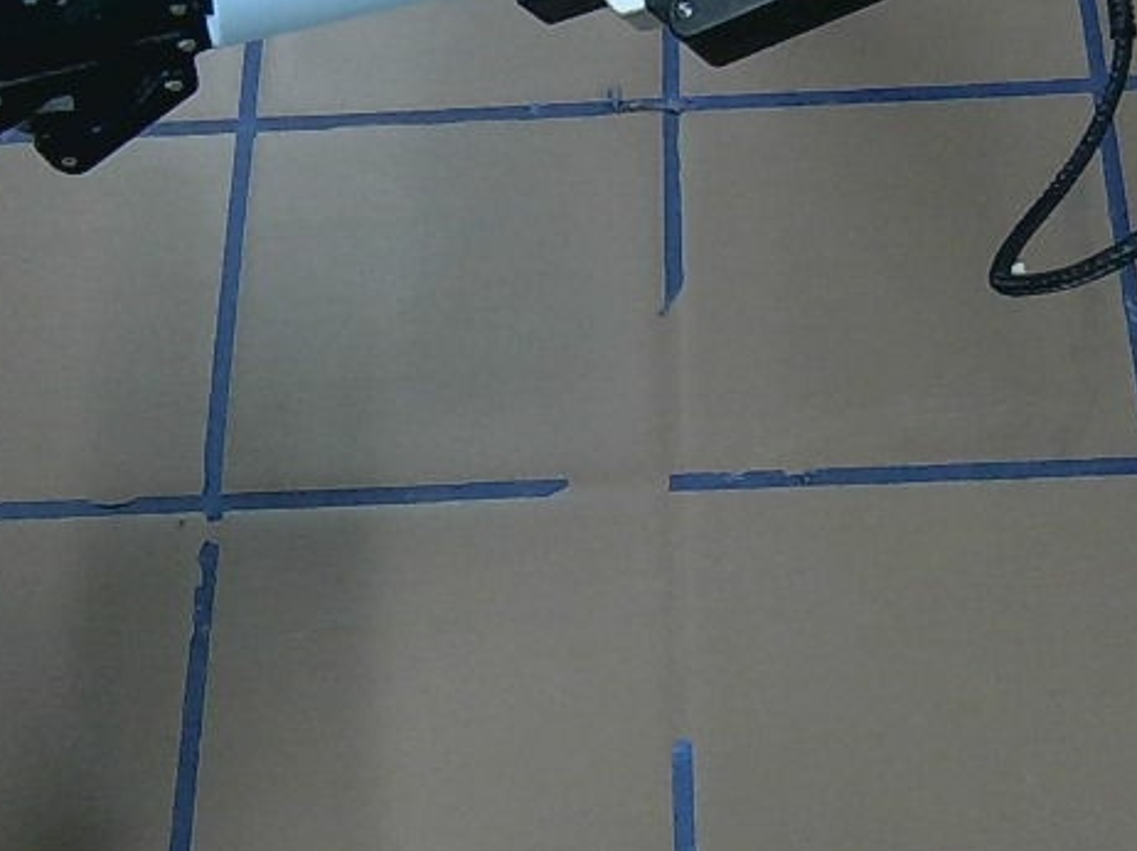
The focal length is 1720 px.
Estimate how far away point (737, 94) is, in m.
0.983
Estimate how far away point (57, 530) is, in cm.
89.7
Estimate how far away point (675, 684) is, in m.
0.838
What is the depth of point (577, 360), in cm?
91.6
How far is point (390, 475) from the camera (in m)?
0.897
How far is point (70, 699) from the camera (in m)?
0.854
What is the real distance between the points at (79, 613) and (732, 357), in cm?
36.0
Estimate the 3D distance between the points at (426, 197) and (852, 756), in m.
0.392
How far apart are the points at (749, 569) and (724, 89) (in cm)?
29.7
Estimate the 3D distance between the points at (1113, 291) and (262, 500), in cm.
46.1
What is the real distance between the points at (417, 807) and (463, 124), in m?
0.399
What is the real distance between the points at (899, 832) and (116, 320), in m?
0.502
